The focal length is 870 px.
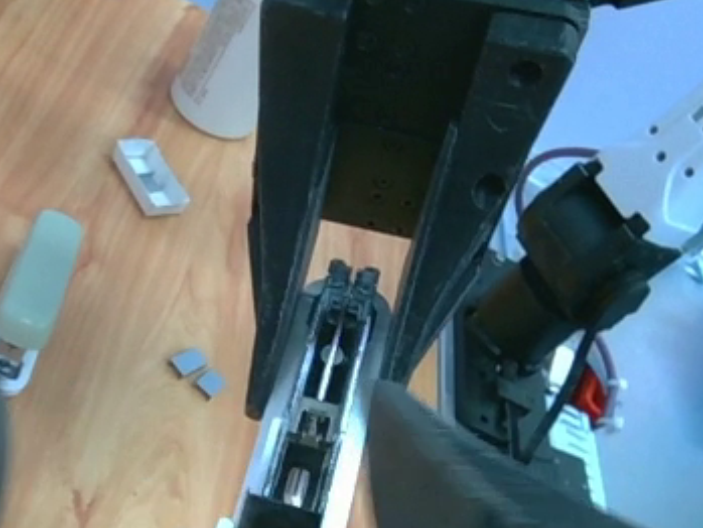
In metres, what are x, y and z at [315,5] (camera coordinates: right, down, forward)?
(-0.010, -0.065, 0.222)

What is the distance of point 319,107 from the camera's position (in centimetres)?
23.6

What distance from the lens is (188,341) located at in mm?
505

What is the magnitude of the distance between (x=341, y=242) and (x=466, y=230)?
0.411 m

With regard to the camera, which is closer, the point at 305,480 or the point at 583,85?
the point at 305,480

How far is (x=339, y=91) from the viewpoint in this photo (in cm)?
24.8

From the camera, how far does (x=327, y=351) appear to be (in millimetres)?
251

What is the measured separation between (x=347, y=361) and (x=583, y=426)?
452 millimetres

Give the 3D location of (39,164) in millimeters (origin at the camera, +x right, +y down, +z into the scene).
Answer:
(-199, -64, 532)

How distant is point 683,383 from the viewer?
2.564 ft

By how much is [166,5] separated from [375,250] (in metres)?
0.285

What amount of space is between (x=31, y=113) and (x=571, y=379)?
41.0cm

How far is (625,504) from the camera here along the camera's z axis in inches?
24.82

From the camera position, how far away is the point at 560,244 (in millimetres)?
588

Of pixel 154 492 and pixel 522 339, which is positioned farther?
pixel 522 339

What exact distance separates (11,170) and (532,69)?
1.252 feet

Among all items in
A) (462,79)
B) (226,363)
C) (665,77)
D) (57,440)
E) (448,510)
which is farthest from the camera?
(665,77)

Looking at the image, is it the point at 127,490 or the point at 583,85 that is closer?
the point at 127,490

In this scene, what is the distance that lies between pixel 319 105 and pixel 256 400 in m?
0.084

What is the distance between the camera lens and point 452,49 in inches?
9.44

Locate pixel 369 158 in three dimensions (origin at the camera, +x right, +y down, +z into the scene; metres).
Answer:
(0.004, -0.033, 0.277)

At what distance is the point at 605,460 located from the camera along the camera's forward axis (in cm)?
65.0

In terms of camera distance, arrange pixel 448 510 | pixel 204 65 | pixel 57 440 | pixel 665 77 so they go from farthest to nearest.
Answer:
pixel 665 77
pixel 204 65
pixel 57 440
pixel 448 510
